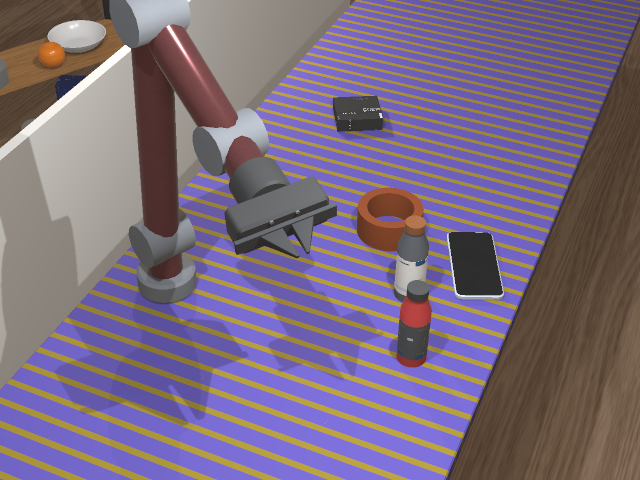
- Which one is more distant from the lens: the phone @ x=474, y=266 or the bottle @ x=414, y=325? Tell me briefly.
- The phone is farther.
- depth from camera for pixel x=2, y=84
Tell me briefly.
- Its depth is about 8.8 feet.
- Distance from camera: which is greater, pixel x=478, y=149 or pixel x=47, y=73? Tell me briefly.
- Probably pixel x=47, y=73.
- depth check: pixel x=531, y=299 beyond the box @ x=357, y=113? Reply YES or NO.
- YES
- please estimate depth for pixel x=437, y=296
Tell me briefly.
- Approximately 5.0 feet.
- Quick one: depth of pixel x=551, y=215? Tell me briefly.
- Estimated at 5.6 feet.
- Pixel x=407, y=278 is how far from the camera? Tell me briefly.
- 4.9 feet from the camera.
